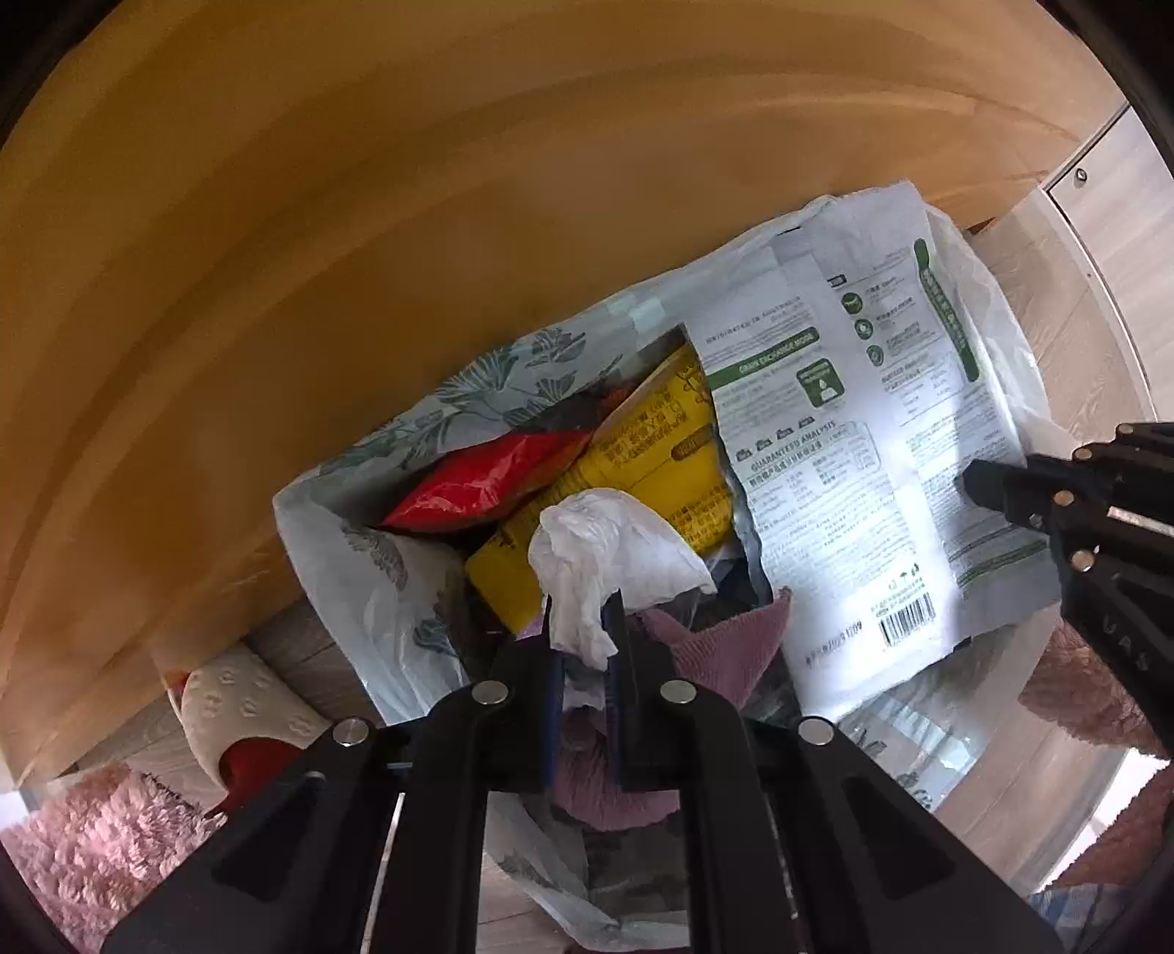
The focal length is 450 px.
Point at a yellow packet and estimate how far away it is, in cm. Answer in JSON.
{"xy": [646, 455], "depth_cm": 13.0}
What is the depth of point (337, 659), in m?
0.298
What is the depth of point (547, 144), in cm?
6.1
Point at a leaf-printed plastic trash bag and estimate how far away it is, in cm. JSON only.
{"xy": [331, 528], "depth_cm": 11.6}
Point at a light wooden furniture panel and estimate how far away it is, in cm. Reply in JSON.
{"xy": [367, 220], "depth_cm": 5.8}
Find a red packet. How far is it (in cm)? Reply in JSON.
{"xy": [478, 477], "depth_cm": 12.2}
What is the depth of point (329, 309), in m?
0.070
